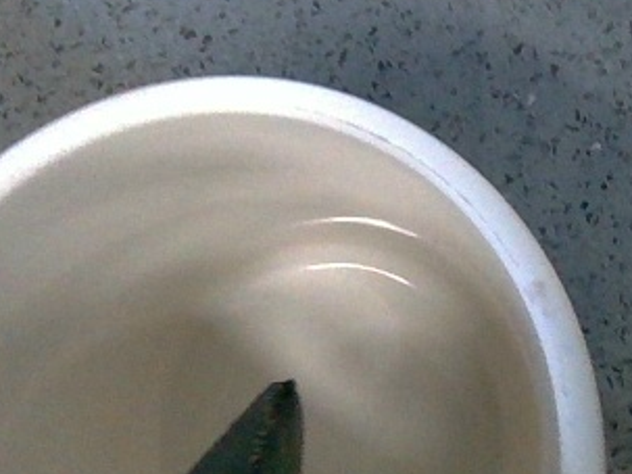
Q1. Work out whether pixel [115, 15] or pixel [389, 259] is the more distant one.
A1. pixel [115, 15]

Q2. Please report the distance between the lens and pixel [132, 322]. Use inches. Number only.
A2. 6.1

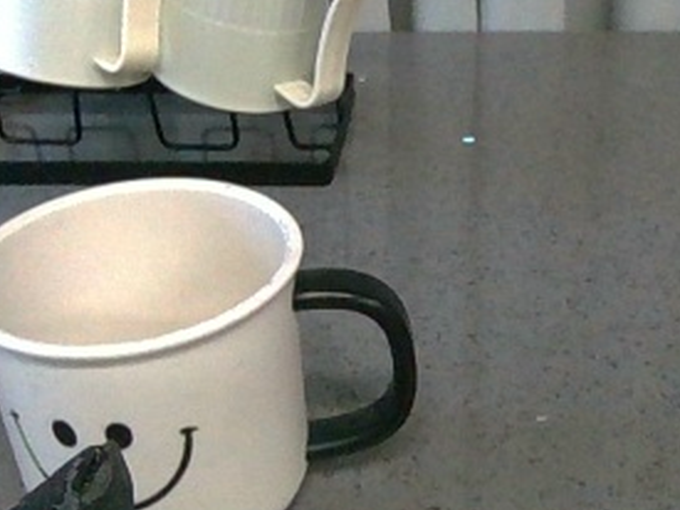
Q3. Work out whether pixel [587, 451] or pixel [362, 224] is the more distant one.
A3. pixel [362, 224]

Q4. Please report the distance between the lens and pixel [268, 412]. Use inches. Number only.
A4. 11.2

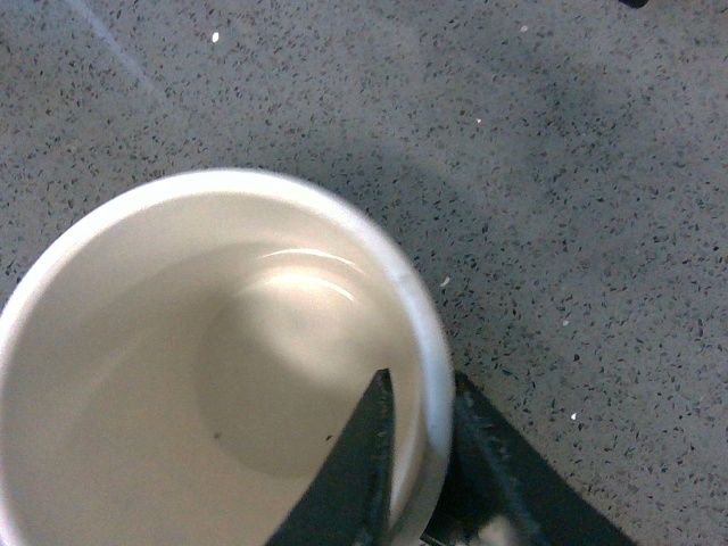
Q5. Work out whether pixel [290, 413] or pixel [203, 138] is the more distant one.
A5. pixel [203, 138]

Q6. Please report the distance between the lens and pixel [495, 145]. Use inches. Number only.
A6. 7.8

